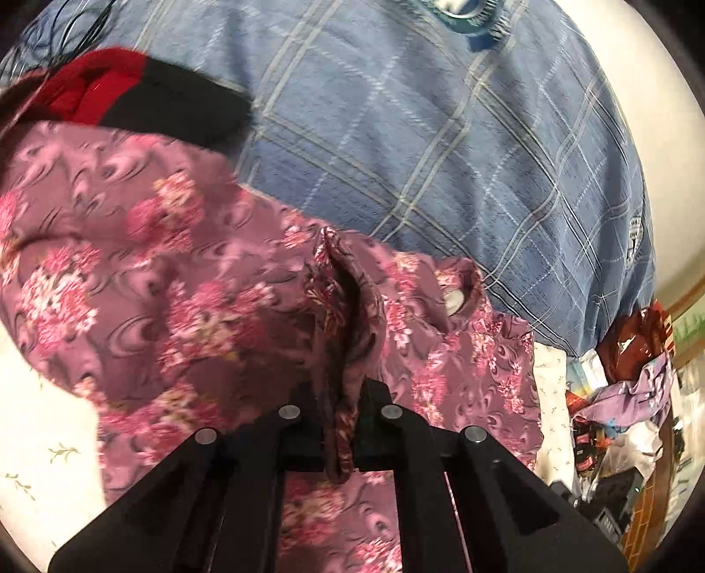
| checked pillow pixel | (419, 132) |
